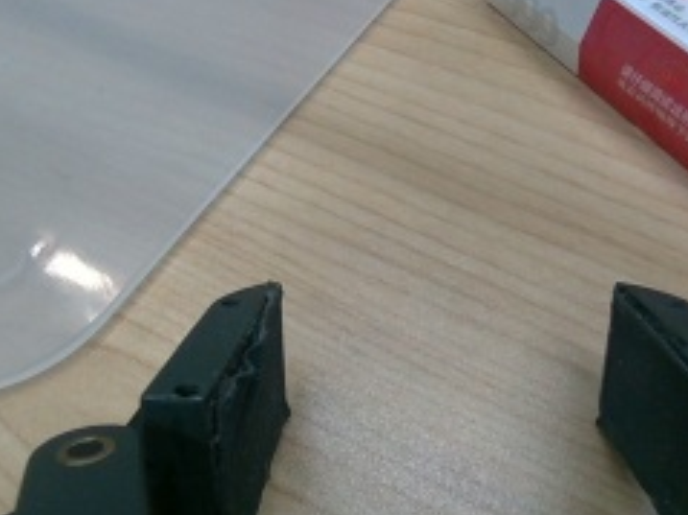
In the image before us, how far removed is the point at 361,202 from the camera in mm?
132

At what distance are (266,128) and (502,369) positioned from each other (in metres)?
0.076

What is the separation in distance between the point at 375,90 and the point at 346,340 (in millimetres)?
66

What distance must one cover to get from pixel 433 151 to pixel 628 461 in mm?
76

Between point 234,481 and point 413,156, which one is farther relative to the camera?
point 413,156

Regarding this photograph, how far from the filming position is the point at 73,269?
127 millimetres

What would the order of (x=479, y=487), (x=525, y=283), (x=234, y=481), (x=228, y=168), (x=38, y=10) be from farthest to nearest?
(x=38, y=10) > (x=228, y=168) > (x=525, y=283) > (x=479, y=487) > (x=234, y=481)

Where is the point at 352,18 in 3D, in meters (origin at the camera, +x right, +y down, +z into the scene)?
(0.003, -0.062, 0.165)

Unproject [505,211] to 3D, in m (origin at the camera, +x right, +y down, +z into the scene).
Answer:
(0.034, -0.010, 0.128)

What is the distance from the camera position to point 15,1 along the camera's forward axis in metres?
0.176

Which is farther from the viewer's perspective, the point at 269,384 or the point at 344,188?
the point at 344,188

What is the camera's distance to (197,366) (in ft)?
0.235

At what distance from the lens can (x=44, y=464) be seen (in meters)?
0.062

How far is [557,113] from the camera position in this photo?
5.62 inches

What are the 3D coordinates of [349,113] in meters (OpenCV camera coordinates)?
(0.002, -0.033, 0.147)

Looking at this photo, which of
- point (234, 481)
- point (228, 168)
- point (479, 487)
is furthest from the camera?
point (228, 168)

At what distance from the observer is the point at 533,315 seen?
115mm

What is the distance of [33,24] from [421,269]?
0.404ft

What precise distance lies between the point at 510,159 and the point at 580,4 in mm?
38

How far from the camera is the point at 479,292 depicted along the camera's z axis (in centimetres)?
11.8

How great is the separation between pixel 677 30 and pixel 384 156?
64mm

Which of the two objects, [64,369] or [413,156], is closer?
[64,369]

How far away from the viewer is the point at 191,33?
16.5 cm
